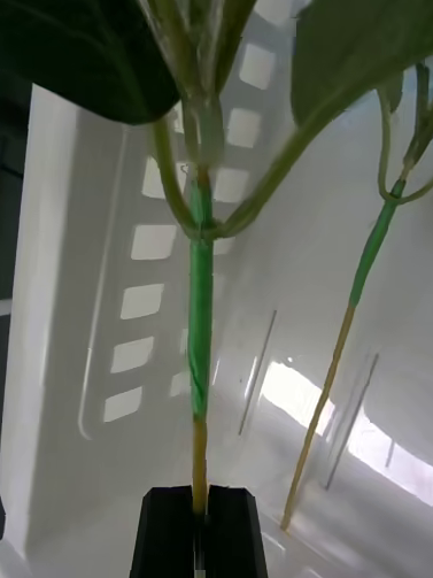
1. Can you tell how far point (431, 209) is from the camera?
7 in from the camera.
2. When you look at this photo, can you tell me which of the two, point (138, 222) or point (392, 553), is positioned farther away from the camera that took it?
Point (392, 553), I'd say.
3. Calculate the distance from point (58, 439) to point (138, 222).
Roughly 4 in.
